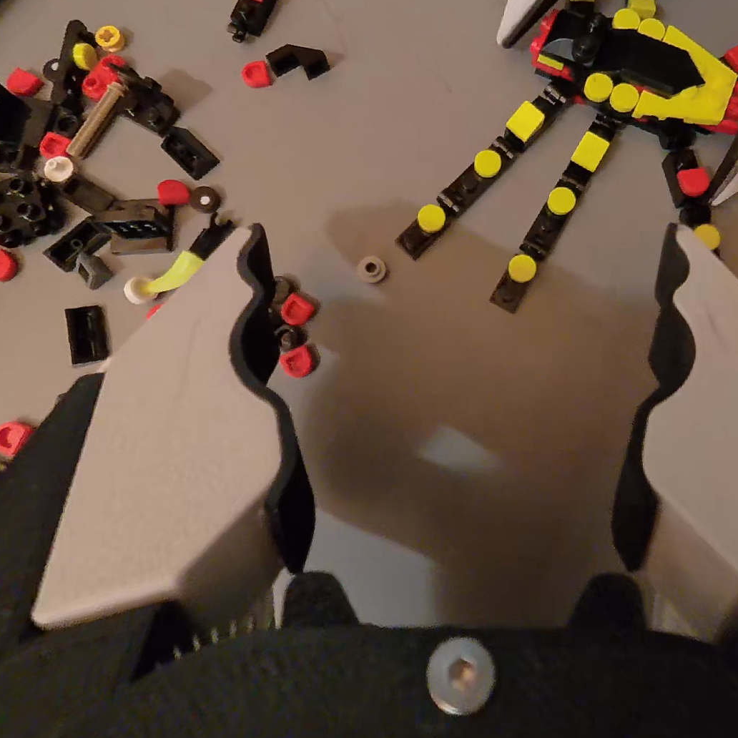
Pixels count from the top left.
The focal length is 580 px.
Q: How far into the scene is point 220,685, counting from the camera? (in centimetres) Format: JSON
A: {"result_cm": 5.7}
Q: Say the depth of point 401,385. (in centimetres) Format: JSON
A: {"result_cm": 16.5}
Q: Work out how far point 72,643 is from the camera's viewpoint. (in centimetres) Format: JSON
A: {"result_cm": 6.7}
